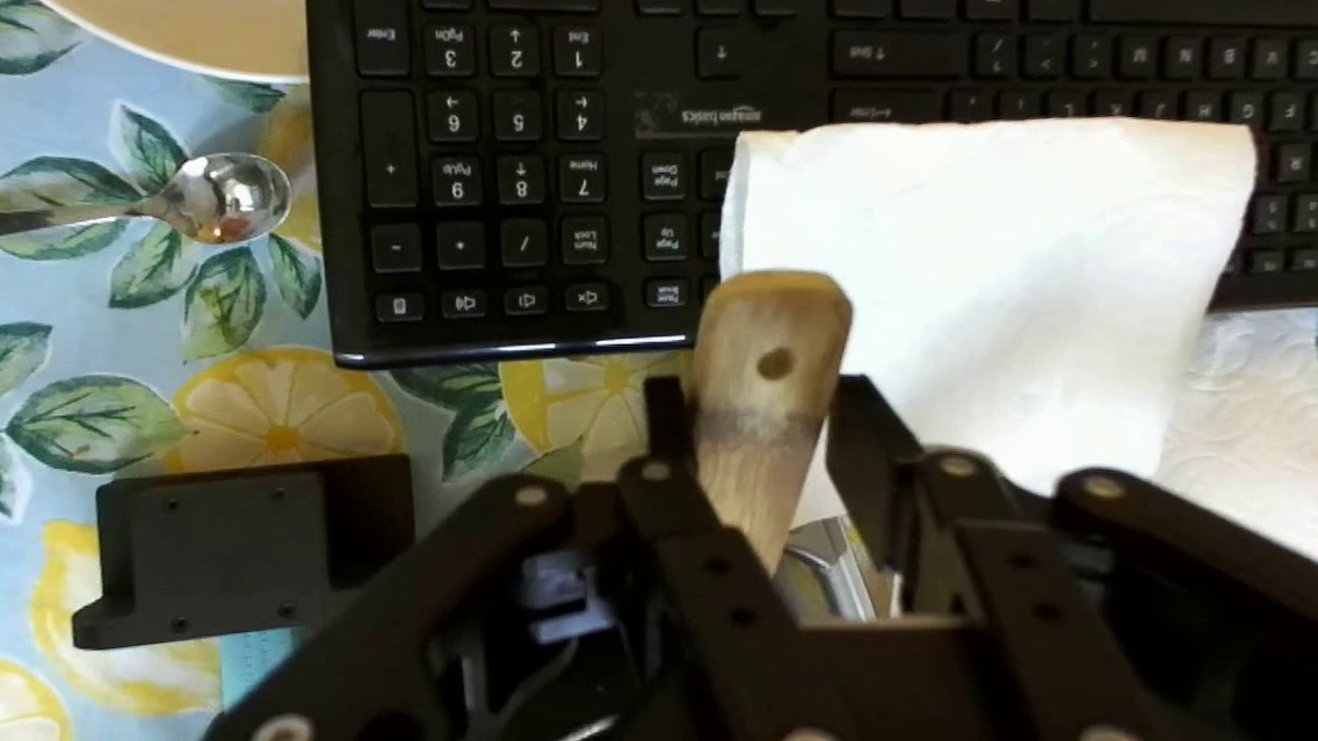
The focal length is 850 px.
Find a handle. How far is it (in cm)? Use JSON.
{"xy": [776, 313], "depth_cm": 15.4}
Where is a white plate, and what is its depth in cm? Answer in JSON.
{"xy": [210, 8], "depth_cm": 26.1}
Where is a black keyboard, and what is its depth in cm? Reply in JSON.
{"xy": [555, 46], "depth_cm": 25.1}
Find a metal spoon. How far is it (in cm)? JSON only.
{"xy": [225, 197], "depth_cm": 26.4}
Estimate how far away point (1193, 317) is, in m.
0.297
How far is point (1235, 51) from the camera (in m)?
0.304
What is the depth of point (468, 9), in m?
0.245
